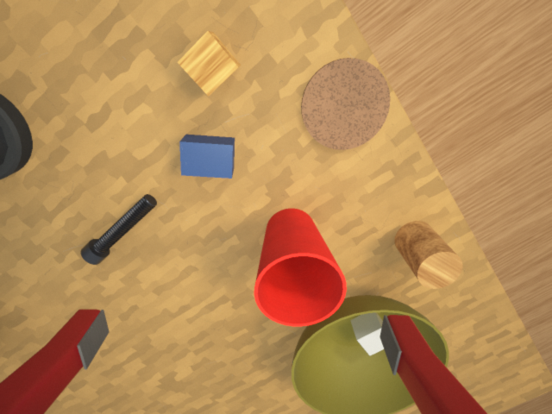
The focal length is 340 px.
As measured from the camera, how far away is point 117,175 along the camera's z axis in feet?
1.133

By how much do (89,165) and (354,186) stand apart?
0.275m

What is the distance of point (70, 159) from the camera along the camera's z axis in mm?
336

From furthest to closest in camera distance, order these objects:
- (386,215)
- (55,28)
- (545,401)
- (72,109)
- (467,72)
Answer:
(545,401) → (467,72) → (386,215) → (72,109) → (55,28)

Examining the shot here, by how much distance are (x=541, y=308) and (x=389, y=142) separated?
1515 mm

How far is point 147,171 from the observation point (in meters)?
0.345

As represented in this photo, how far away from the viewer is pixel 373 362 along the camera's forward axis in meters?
0.459

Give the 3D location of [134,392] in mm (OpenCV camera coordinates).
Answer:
(-207, 272, 491)

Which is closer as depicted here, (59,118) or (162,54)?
(162,54)

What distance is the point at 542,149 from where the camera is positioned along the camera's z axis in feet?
3.557

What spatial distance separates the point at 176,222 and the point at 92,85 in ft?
0.506

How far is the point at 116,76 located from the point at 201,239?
7.24 inches

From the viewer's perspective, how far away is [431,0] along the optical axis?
2.914ft

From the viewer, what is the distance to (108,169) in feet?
1.123

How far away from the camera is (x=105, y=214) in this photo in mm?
364

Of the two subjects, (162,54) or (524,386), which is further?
(524,386)

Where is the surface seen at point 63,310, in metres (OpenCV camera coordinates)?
(-0.266, 0.130, 0.419)
